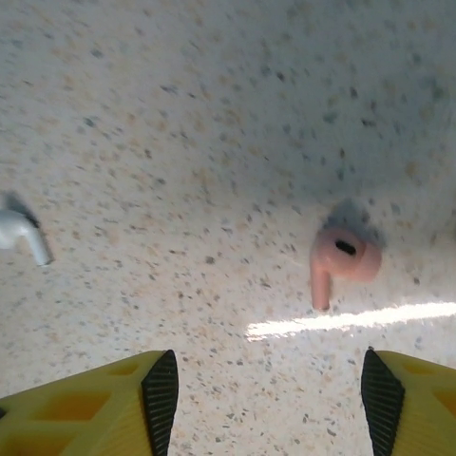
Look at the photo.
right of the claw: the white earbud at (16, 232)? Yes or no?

no

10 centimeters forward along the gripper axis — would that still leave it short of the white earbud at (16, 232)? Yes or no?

no

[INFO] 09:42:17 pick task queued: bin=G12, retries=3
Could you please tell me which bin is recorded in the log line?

The bin recorded in the log line is G12.

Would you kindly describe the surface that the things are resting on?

A pale, speckled surface.

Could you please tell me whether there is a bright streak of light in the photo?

Yes, there is.

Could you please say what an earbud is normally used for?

It is normally used for listening to audio, such as music or calls.

